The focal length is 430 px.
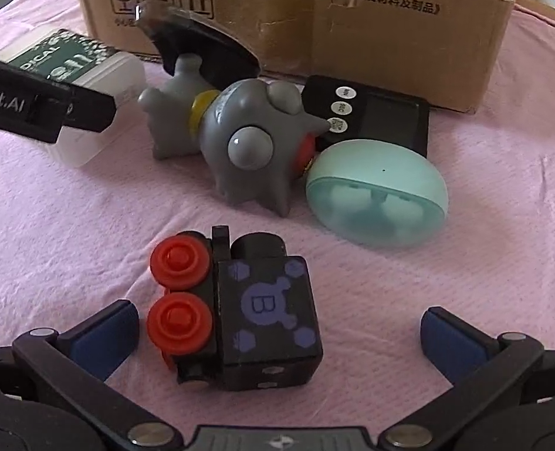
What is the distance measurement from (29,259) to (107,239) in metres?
0.038

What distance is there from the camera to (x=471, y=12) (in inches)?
6.93

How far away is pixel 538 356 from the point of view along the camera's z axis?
0.250 ft

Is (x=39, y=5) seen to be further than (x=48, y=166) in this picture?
Yes

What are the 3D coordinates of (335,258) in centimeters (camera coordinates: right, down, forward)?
(2.3, 1.3, 17.1)

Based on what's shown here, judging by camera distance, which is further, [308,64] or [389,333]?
[308,64]

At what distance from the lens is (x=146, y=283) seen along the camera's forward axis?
0.162 metres

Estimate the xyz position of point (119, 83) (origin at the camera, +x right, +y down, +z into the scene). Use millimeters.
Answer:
(-77, -68, 195)

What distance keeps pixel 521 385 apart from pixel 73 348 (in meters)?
0.099

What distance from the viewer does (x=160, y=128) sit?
0.182 metres

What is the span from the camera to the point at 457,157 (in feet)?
0.681

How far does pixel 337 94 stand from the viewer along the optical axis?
22.2 centimetres

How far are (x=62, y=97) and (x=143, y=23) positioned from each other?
0.057 m

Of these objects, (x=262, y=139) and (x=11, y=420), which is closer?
(x=11, y=420)

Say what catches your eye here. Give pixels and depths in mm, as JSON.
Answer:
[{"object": "black timer", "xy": [377, 115], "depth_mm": 214}, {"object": "mint oval case", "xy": [377, 197], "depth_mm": 166}]

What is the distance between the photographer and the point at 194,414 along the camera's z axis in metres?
0.132

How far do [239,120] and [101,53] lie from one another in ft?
0.292

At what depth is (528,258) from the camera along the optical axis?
0.171 meters
